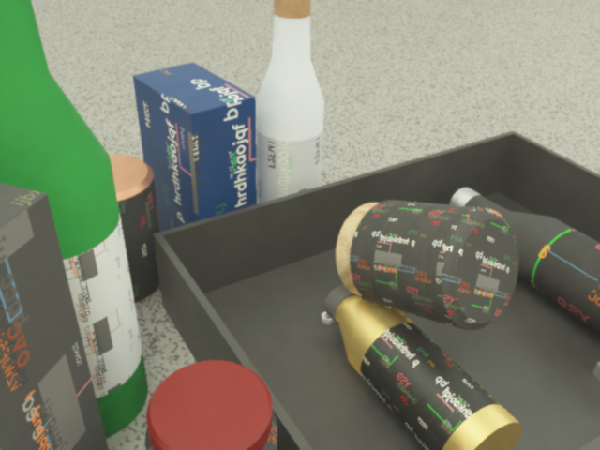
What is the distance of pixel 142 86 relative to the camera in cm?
49.4

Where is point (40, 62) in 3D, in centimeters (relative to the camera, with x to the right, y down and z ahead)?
(-12.4, -7.8, 28.8)

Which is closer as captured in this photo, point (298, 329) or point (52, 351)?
point (52, 351)

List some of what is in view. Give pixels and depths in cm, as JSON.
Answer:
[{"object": "jar", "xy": [430, 261], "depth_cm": 36.6}, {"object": "bottle", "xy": [551, 257], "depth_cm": 49.1}]

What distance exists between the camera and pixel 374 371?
40.8 centimetres

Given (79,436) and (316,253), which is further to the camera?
(316,253)

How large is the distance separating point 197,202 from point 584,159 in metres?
0.521

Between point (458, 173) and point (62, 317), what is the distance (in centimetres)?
45.4

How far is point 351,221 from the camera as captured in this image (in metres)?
0.436

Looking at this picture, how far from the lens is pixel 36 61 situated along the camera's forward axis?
0.285m

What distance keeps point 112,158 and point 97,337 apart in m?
0.185

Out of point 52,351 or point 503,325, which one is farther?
point 503,325

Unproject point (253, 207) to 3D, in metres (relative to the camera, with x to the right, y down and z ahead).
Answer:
(-0.039, -0.014, 0.503)

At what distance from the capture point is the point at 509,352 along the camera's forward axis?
1.556ft

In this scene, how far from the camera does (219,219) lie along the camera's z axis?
48.8cm

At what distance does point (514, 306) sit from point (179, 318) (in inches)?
11.15

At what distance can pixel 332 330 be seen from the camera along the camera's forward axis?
0.488 meters

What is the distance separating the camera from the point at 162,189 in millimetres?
535
